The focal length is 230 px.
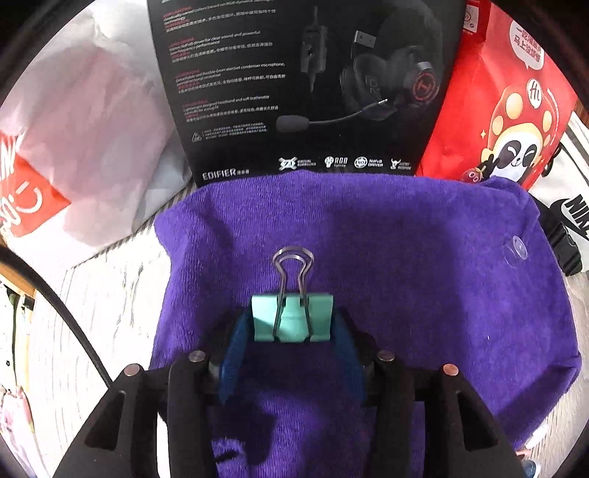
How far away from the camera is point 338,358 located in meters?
0.114

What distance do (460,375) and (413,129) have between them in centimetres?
17.8

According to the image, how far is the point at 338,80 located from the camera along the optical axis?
0.372 feet

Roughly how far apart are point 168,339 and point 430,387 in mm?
113

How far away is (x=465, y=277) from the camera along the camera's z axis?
0.136 meters

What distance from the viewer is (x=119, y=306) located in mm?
134

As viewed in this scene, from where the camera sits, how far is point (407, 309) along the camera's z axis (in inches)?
5.01

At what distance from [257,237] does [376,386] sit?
108mm

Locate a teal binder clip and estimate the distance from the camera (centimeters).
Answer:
(293, 318), 11.2 centimeters

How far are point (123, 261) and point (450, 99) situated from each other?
300mm

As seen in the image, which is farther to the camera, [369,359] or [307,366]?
[307,366]

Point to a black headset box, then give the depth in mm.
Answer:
[305, 91], 121 mm

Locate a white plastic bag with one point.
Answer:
[85, 147]

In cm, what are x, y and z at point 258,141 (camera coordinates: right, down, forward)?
(-2.4, -8.5, 15.1)

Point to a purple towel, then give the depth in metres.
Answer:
(405, 286), 0.135 metres

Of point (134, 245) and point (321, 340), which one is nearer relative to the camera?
point (321, 340)

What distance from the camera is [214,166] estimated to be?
164 mm

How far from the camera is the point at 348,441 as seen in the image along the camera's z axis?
89 mm

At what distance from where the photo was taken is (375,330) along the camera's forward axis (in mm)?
122

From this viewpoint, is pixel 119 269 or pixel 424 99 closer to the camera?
pixel 424 99

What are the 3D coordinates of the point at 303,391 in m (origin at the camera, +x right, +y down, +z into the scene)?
(0.007, 0.073, 0.105)
